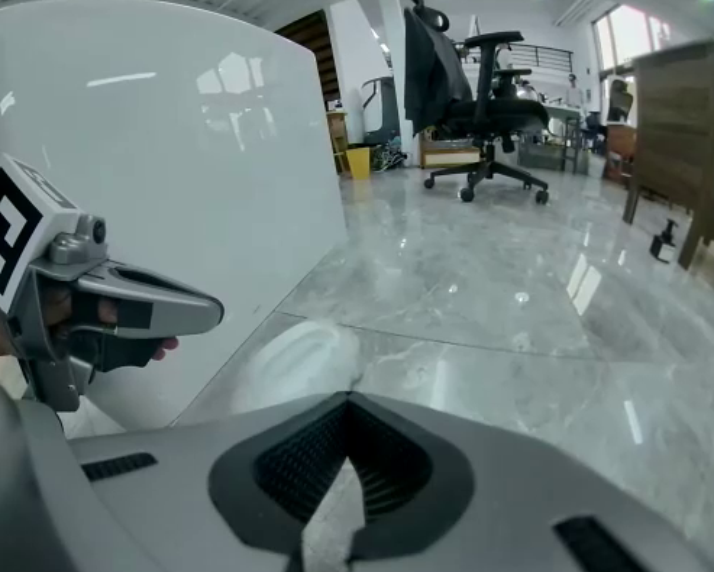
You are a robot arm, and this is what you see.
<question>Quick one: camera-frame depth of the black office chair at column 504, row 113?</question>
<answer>67.5 cm.</answer>
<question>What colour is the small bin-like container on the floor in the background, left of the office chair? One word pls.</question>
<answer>Yellow</answer>
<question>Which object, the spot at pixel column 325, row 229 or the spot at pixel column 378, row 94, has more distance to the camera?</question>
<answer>The spot at pixel column 378, row 94.</answer>
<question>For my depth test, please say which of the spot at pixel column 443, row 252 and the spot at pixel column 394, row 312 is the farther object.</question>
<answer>The spot at pixel column 443, row 252.</answer>
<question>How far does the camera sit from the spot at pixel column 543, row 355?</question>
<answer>25.0 cm.</answer>
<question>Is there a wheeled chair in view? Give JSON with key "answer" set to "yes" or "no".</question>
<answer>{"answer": "yes"}</answer>
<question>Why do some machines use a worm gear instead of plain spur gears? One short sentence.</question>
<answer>A worm gear gives a large speed reduction in a compact space and often resists being back-driven.</answer>
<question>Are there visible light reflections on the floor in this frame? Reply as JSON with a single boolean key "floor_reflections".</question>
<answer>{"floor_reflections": true}</answer>
